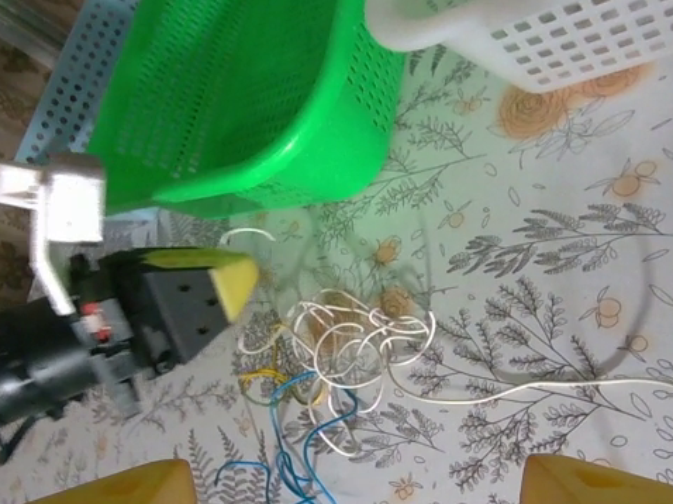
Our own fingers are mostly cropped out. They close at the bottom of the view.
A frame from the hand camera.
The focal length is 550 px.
- the green basket seen at <252, 93> lateral displacement from the fingertips: 8.6 centimeters left.
- fingertip centering move for the white basket seen at <555, 4>: 7.2 centimeters right; 7.7 centimeters up.
- depth to the green basket seen at <252, 93>: 48.7 centimeters.
- vertical aim offset for the green basket seen at <252, 93>, gripper frame: 1.2 centimeters up.
